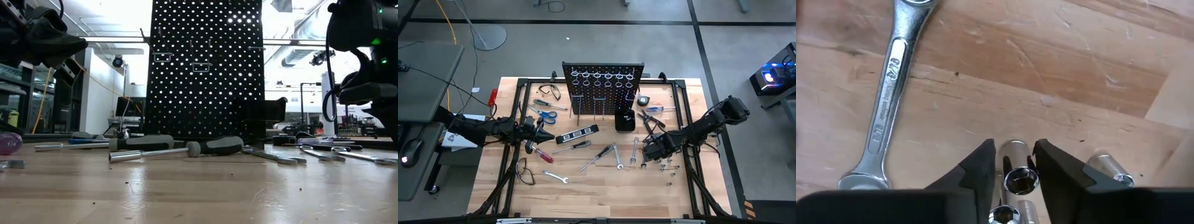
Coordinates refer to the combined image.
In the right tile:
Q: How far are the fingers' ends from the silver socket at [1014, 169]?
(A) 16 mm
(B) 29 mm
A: A
